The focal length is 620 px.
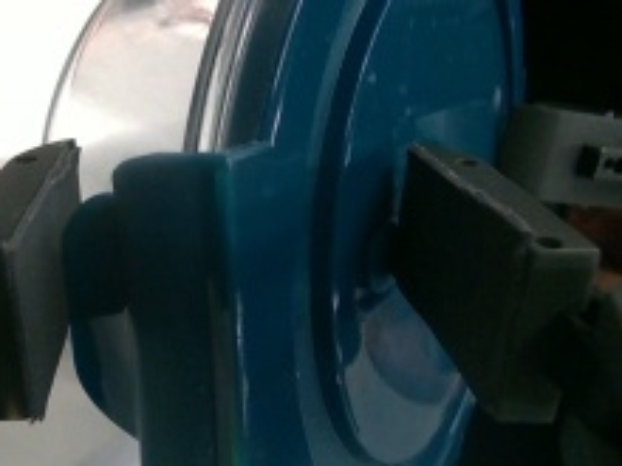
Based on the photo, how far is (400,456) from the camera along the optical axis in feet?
0.517

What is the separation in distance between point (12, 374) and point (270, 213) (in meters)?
0.039

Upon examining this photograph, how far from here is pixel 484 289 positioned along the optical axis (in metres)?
0.090

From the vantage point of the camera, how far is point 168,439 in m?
0.090

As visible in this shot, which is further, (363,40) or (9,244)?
(363,40)

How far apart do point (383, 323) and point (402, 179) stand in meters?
0.030

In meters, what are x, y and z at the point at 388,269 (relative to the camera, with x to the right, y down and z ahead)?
(0.015, 0.007, 0.126)

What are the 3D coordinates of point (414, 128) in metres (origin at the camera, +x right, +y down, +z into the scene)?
(0.020, -0.022, 0.130)

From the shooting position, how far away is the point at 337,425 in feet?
0.394

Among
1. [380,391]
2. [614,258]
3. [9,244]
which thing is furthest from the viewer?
[614,258]

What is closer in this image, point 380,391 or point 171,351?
point 171,351

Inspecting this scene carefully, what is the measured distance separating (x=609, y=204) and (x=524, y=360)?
0.372 feet

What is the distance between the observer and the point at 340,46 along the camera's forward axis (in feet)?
0.321

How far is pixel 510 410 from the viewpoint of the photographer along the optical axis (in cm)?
9.0

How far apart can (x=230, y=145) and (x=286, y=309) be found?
0.084 ft

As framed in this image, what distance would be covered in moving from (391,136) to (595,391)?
0.184 feet

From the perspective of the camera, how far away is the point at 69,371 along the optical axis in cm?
35.6

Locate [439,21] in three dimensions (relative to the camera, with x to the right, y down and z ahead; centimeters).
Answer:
(2.7, -4.6, 13.8)

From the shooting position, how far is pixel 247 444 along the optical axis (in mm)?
88

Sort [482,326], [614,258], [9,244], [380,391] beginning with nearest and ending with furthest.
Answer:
[9,244], [482,326], [380,391], [614,258]

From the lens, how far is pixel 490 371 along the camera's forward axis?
89 mm

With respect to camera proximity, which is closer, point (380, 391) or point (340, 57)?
point (340, 57)
